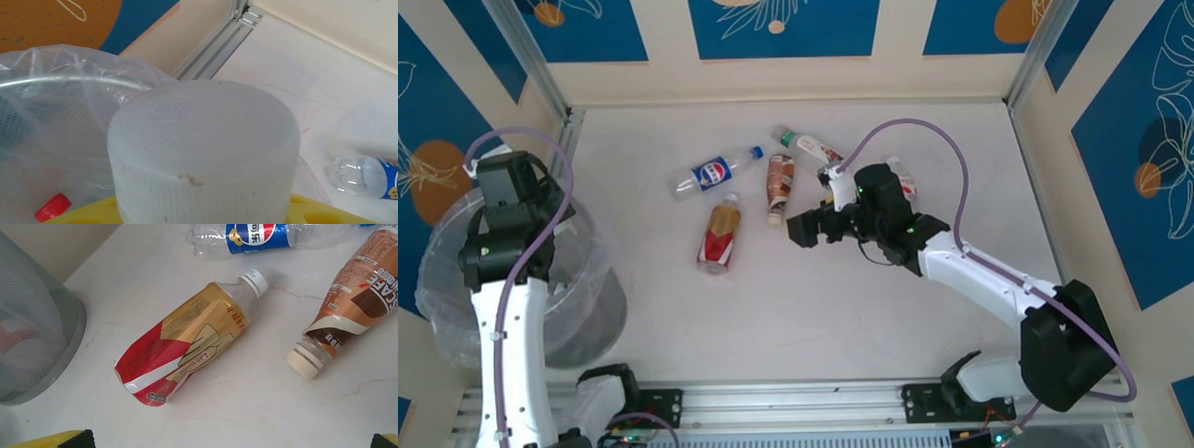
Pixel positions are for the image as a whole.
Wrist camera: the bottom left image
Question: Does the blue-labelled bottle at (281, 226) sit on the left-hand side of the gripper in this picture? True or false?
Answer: false

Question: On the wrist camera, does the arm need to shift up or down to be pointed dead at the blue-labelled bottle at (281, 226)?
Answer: up

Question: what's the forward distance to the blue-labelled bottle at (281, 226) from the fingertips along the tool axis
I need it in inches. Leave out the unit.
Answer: 10.9

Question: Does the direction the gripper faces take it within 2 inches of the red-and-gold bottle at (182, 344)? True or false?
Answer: false

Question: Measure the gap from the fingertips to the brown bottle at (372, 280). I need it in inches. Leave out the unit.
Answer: 8.1

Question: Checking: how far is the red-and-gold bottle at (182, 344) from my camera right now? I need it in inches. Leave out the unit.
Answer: 10.8

